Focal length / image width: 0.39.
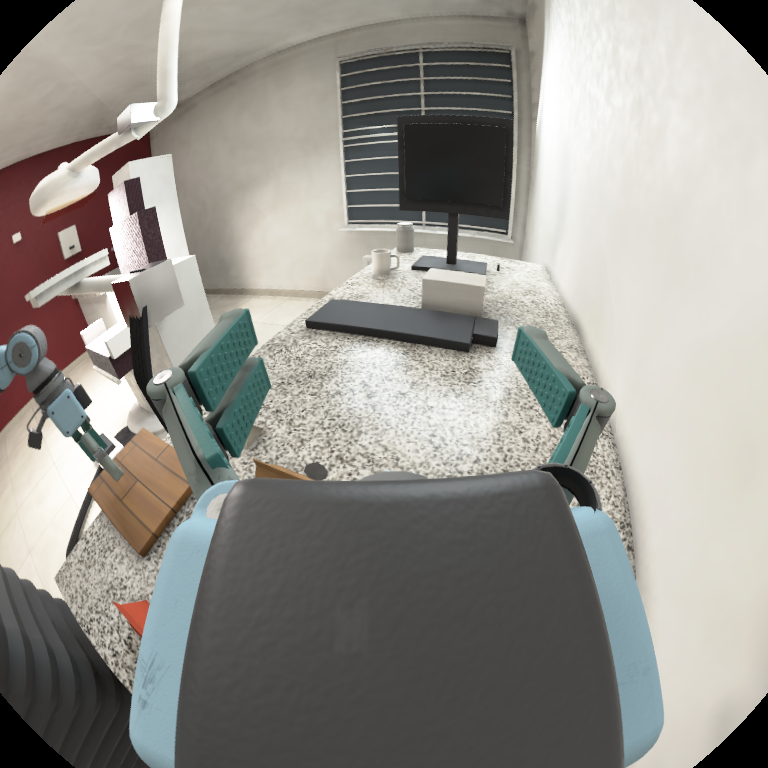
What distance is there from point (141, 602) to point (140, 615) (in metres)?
0.030

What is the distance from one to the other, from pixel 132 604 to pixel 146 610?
2.0 cm

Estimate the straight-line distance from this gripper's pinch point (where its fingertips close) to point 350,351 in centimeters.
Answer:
53.6

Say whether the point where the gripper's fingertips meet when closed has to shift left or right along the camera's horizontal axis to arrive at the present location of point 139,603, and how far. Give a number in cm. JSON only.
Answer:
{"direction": "left", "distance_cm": 31.0}

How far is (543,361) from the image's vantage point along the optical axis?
0.105 meters

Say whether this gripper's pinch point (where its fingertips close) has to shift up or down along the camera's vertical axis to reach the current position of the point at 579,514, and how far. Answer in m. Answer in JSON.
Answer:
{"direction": "down", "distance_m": 0.040}

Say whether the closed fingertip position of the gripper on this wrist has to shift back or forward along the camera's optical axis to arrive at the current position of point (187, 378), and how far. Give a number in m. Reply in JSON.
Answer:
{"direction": "back", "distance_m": 0.045}

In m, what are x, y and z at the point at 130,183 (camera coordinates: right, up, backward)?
(-1.523, 1.205, -1.018)

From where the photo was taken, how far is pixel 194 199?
2.896 meters

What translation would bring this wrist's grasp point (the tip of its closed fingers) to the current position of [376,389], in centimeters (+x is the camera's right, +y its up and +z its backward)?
(-1.6, -2.8, -42.0)

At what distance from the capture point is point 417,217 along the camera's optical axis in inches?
93.22

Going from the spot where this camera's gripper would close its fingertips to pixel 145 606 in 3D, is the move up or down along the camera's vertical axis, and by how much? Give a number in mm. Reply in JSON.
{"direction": "down", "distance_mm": 298}

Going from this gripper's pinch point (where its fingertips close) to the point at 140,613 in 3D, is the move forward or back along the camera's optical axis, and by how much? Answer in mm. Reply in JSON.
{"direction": "forward", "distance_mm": 61}

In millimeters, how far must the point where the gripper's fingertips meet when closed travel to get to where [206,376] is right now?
77

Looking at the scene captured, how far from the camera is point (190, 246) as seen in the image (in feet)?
11.179

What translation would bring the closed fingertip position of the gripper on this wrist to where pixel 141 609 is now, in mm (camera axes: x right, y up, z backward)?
(-300, -296, -68)

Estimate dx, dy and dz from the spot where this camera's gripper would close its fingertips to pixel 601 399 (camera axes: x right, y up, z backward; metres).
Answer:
(0.072, -0.023, 0.050)

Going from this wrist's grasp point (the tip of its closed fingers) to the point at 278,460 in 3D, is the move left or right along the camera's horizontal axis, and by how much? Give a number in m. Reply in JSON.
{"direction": "left", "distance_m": 0.163}

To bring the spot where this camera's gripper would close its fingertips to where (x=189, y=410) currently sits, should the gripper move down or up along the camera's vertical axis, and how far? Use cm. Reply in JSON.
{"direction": "down", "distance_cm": 2.5}

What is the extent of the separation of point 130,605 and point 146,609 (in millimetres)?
22
